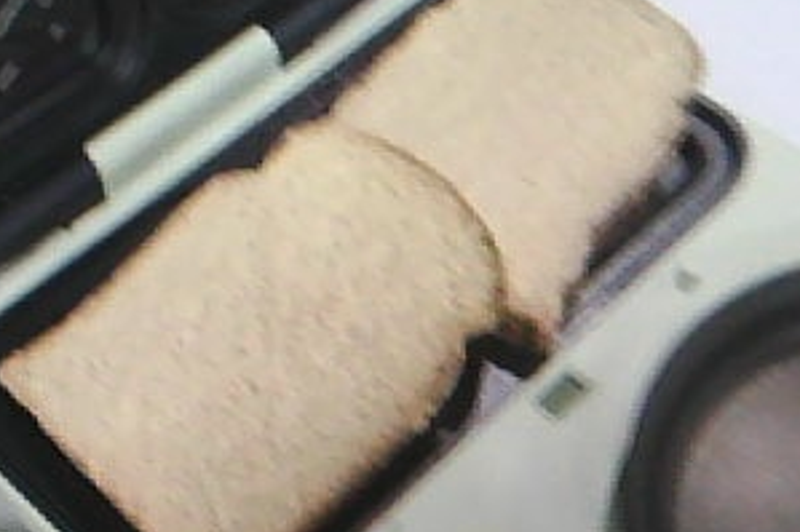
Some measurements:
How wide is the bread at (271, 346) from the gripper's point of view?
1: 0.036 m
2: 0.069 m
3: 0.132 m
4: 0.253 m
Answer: 3
